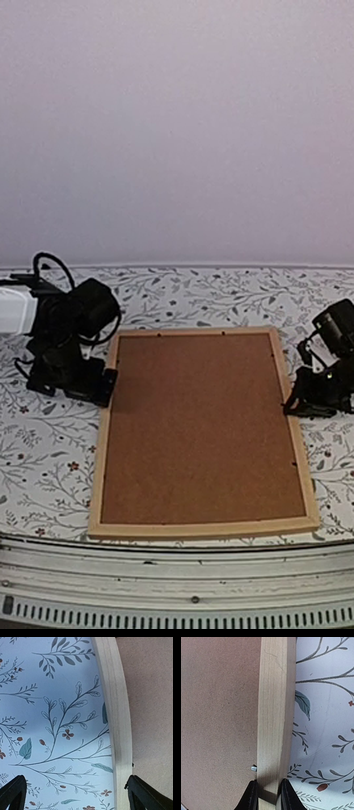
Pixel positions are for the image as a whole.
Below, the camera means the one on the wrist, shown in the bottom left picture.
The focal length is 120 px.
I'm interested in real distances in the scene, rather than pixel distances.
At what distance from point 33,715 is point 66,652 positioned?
0.258ft

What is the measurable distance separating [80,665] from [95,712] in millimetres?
51

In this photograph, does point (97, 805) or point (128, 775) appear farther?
point (97, 805)

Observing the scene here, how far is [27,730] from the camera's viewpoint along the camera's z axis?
0.440 ft

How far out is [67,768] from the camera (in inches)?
5.75

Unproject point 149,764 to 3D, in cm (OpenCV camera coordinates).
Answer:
(7.4, 4.8, 12.6)

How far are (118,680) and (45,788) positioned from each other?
0.552 feet

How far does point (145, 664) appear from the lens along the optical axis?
0.10 metres

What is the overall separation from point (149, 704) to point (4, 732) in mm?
175

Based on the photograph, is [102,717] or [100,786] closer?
[102,717]

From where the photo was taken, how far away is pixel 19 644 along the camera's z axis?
4.22 inches

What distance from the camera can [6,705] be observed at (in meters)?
0.13

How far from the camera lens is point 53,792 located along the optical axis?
6.25 inches

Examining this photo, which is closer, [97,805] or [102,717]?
[102,717]

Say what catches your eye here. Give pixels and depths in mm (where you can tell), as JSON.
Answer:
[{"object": "board", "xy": [160, 709], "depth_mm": 113}, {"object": "bar", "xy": [117, 716]}]

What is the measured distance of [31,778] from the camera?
6.02 inches

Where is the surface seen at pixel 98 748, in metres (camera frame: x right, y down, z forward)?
(0.014, 0.028, 0.138)

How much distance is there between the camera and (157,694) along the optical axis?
11.0 centimetres
